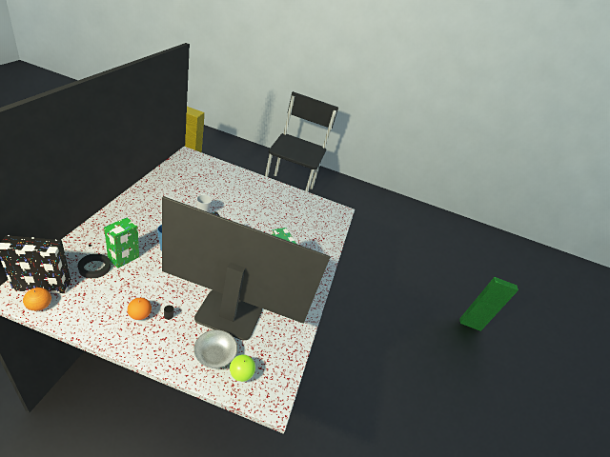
depth from camera for the bowl seen at (215, 348)
A) 12.9 feet
B) 22.5 feet
C) 7.5 feet
D) 4.3 feet
Answer: D
Could you estimate how far the spot at pixel (7, 417) is from the camera?
A) 3.1 feet
B) 1.7 feet
C) 5.6 feet
D) 0.9 feet
Answer: C
The monitor seen at (238, 268) from the box seen at (122, 242), distance?
A) 0.8 feet
B) 0.6 feet
C) 1.6 feet
D) 1.1 feet
Answer: C
Give the depth of the box seen at (122, 242) relative to the camera.
A) 2.5 feet
B) 8.5 feet
C) 4.6 feet
Answer: C
Quick one: the monitor seen at (238, 268) nearer the lens than the spot at pixel (83, 231)?
A) No
B) Yes
Answer: B
